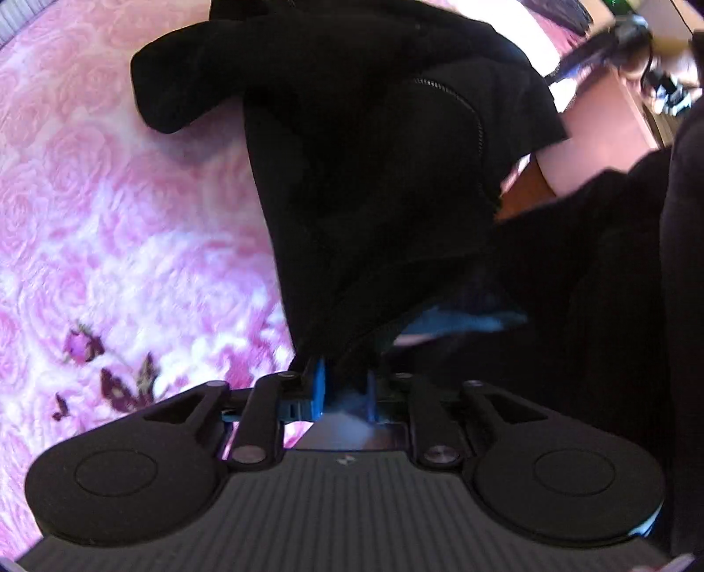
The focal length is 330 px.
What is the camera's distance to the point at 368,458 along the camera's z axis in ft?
0.202

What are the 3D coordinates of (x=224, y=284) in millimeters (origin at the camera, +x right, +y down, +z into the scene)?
(-109, -4, 263)

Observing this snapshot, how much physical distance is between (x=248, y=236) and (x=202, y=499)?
250 millimetres

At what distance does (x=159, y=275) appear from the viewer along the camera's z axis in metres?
0.247

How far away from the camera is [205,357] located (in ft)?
0.831

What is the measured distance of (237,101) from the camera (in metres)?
0.273

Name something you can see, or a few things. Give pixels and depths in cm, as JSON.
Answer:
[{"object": "pink rose-patterned blanket", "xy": [110, 229], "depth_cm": 23.6}]

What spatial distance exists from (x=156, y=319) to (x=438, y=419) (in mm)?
251

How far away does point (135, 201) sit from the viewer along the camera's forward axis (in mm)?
243

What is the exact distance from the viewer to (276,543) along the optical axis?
0.129ft

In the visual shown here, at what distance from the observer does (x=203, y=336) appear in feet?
0.833

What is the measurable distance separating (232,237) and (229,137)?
99mm

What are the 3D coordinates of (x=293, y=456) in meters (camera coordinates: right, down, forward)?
(-0.013, 0.035, 0.062)

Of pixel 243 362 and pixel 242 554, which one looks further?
pixel 243 362

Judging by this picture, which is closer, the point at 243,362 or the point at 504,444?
the point at 504,444

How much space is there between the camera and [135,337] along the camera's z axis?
9.23 inches

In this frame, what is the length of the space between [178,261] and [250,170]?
4.06 inches

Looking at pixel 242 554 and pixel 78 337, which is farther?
pixel 78 337
